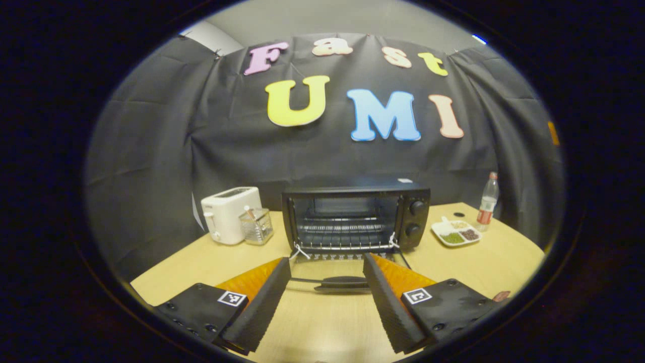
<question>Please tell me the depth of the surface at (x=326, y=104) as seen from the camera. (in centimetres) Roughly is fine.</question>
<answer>75 cm</answer>
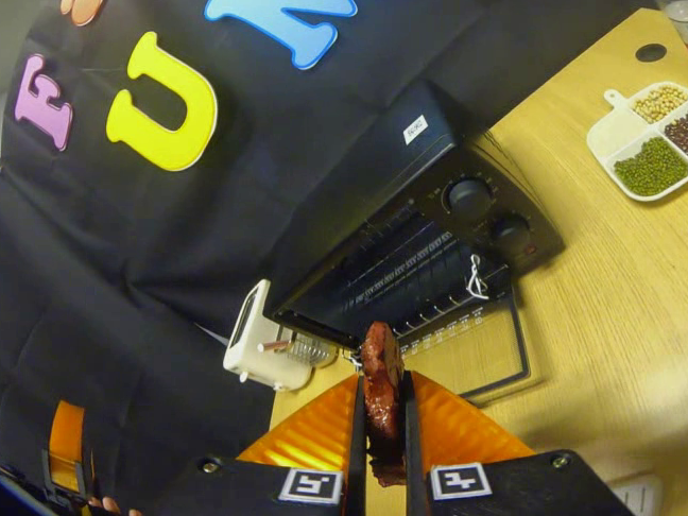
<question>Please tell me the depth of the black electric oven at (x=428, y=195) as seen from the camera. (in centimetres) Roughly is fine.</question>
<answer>27 cm</answer>
